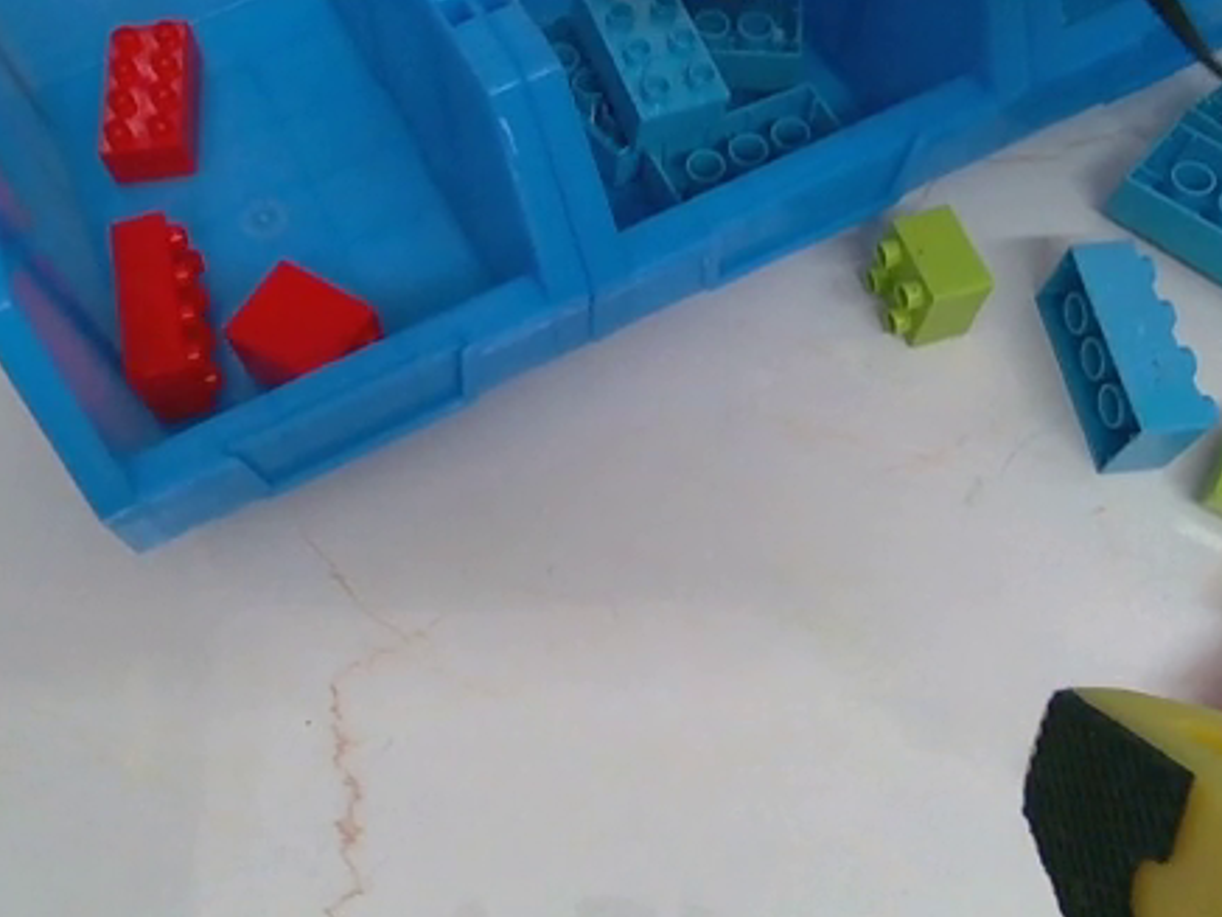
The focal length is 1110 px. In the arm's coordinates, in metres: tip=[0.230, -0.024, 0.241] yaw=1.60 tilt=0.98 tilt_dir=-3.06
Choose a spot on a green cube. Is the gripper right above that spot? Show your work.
Green cube: pixel (934, 284)
Spot straight below the gripper: (556, 906)
Offset right in the picture ~ 0.125 m
Offset up in the picture ~ 0.164 m
Picture right, in the arm's axes = (cos(yaw), sin(yaw)) = (cos(1.60), sin(1.60)) = (-0.029, 1.000)
Picture up, in the arm's axes = (-sin(yaw), cos(yaw)) = (-1.000, -0.029)
Move = offset right * picture right + offset up * picture up = 0.125 * (-0.029, 1.000) + 0.164 * (-1.000, -0.029) = (-0.168, 0.120) m
Goal = tip + move = (0.230, -0.024) + (-0.168, 0.120) = (0.062, 0.096) m
Length of the move = sqrt((-0.168)**2 + 0.120**2) = 0.206 m
Lined up (within 0.02 m)? 0.206 >= 0.02, so no
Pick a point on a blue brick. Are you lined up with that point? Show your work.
Blue brick: pixel (1144, 410)
Spot straight below the gripper: (556, 906)
Offset right in the picture ~ 0.173 m
Offset up in the picture ~ 0.119 m
Picture right, in the arm's axes = (cos(yaw), sin(yaw)) = (cos(1.60), sin(1.60)) = (-0.029, 1.000)
Picture up, in the arm's axes = (-sin(yaw), cos(yaw)) = (-1.000, -0.029)
Move = offset right * picture right + offset up * picture up = 0.173 * (-0.029, 1.000) + 0.119 * (-1.000, -0.029) = (-0.124, 0.170) m
Goal = tip + move = (0.230, -0.024) + (-0.124, 0.170) = (0.106, 0.146) m
Length of the move = sqrt((-0.124)**2 + 0.170**2) = 0.210 m
Lined up (within 0.02 m)? 0.210 >= 0.02, so no
